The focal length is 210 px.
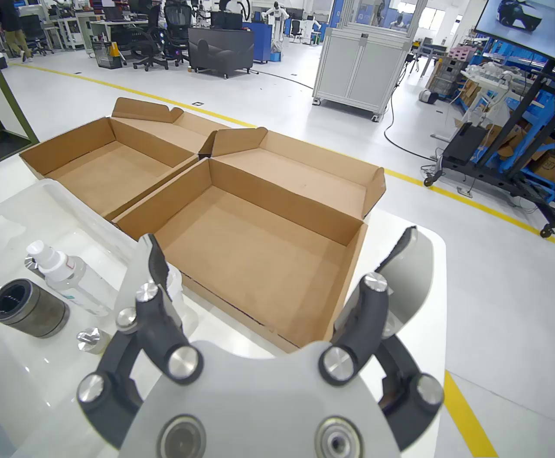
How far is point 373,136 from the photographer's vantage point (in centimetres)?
215.0

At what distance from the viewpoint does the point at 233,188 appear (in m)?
0.433

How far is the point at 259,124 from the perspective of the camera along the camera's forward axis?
2100 mm

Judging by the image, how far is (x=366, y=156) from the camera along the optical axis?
1.847 meters

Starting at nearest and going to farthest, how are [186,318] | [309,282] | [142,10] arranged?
1. [186,318]
2. [309,282]
3. [142,10]

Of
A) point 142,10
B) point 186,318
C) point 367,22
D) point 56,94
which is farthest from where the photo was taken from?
point 142,10

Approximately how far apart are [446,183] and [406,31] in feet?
5.194

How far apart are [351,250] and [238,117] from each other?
2.222m

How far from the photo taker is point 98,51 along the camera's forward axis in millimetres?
3197

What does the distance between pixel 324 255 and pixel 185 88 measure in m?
3.226

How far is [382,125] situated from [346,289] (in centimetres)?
273.2

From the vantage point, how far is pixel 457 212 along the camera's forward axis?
142.9 cm

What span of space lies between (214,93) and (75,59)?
141.28 inches

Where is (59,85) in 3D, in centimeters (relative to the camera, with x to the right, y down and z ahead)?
(-287.5, -184.1, 258.1)

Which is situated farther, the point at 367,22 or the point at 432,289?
the point at 367,22

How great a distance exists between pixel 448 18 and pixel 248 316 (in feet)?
23.366

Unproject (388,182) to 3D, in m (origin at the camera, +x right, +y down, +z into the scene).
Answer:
(0.939, -0.297, 1.606)

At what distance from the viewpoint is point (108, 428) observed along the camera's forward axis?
0.054 m

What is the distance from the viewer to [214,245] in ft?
1.177

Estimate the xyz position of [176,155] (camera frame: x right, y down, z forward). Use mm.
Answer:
(-208, -143, 456)

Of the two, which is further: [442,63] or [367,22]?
[442,63]

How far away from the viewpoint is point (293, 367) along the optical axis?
57 mm

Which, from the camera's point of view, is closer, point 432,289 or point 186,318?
point 186,318
